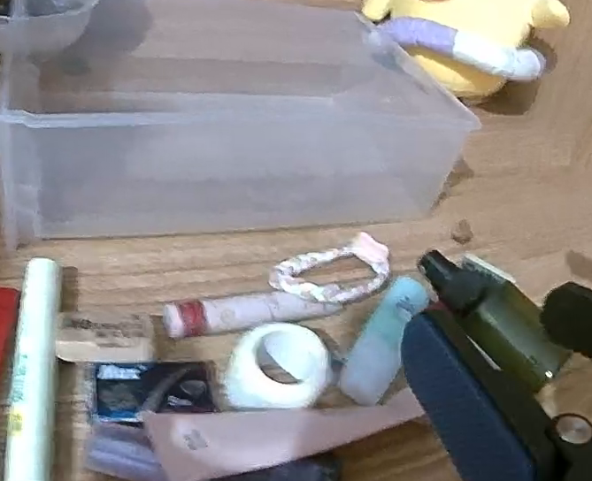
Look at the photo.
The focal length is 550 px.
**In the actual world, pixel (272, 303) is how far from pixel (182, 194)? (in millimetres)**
69

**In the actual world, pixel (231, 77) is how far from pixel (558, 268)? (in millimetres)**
277

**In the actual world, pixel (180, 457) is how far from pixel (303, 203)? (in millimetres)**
168

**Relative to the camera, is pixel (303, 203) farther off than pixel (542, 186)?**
nope

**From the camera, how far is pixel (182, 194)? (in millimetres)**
258

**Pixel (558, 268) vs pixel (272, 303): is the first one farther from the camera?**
yep

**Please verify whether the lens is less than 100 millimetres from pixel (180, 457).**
nope

